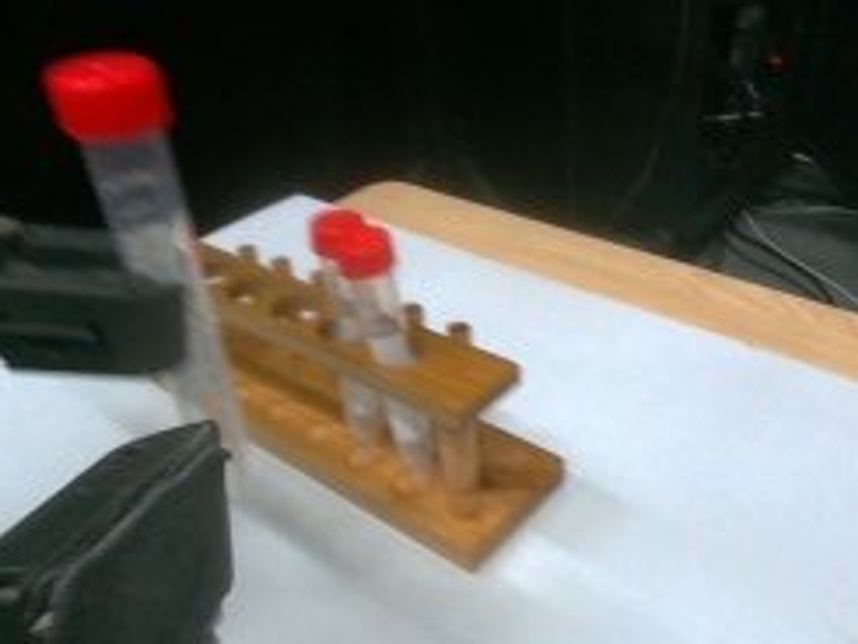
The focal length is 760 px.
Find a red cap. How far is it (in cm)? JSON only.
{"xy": [106, 89], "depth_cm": 15.0}
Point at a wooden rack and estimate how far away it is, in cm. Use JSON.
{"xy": [457, 509], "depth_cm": 31.5}
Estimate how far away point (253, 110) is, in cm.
139.0
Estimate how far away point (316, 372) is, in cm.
40.7
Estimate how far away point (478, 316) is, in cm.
46.9
